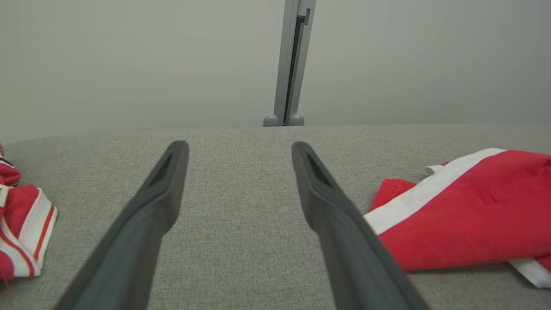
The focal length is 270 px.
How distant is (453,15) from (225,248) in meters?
0.732

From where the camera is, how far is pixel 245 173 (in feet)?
1.032

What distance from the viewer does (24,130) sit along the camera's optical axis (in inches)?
23.59

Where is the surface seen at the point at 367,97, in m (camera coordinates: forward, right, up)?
(0.729, 0.240, 0.152)

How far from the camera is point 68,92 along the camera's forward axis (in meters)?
0.569

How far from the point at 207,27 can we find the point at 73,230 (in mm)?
470

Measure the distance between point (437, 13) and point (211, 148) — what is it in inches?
24.43

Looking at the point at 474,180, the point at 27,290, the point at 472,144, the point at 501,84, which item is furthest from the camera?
the point at 501,84

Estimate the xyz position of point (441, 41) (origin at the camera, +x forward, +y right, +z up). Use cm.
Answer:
(67.2, 40.4, 27.6)

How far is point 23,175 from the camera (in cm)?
28.8

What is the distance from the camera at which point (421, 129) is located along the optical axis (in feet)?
1.523

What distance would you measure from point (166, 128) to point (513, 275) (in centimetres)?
66.0

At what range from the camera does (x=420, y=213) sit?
24.6 centimetres

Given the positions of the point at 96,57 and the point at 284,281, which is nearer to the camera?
the point at 284,281

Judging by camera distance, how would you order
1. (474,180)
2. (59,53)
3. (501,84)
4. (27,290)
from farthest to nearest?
(501,84) > (59,53) > (474,180) > (27,290)

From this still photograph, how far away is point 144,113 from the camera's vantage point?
2.092 ft

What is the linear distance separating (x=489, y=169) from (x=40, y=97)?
0.811 metres

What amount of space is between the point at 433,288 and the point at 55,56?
73.5 centimetres

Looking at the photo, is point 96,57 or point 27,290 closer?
point 27,290

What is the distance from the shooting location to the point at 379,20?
615 millimetres

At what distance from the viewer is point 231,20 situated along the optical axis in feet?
1.815

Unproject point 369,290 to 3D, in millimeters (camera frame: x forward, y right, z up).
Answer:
(60, 19, -28)

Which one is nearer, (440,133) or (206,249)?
(206,249)
